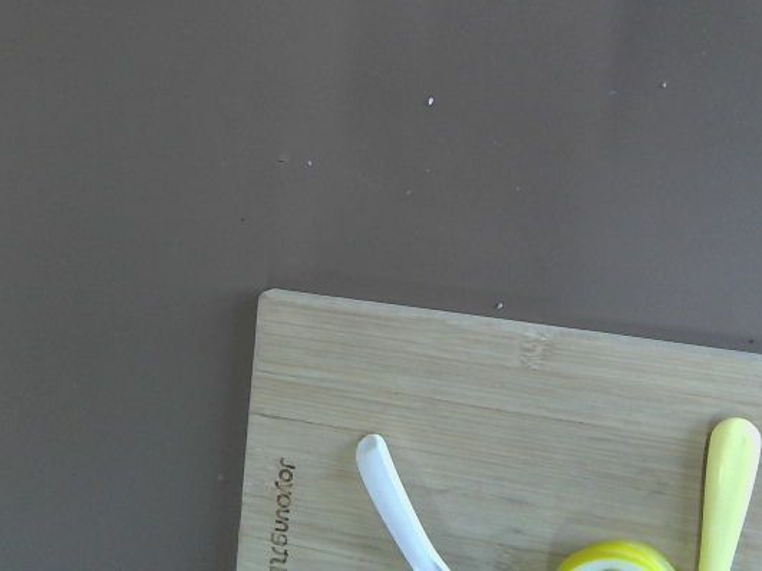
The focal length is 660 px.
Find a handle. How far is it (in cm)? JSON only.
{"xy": [734, 449], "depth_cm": 29.6}
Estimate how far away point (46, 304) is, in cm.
38.3
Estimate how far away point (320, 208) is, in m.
0.351
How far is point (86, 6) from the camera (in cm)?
36.8
